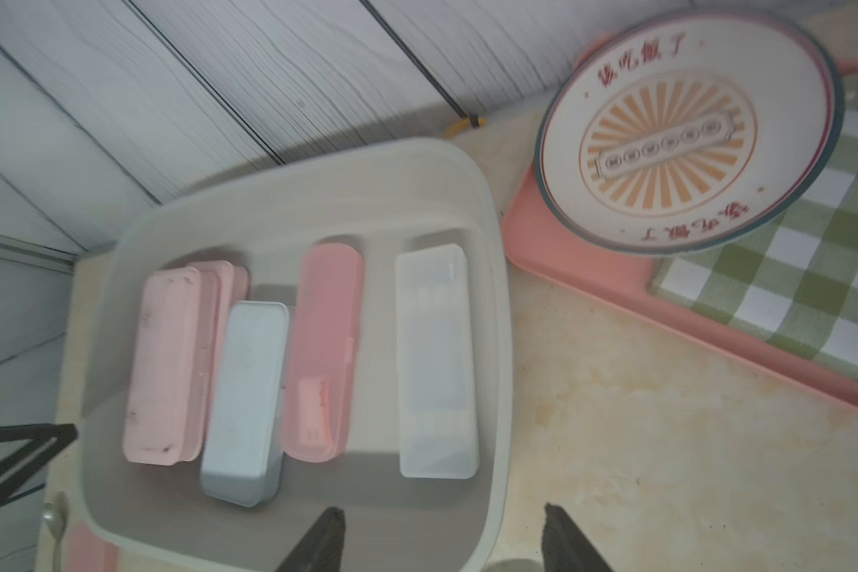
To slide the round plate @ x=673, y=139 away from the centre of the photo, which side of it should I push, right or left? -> left
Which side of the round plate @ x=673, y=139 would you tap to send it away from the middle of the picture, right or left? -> left
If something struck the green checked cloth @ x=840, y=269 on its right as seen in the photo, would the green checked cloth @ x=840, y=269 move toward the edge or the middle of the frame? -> the middle
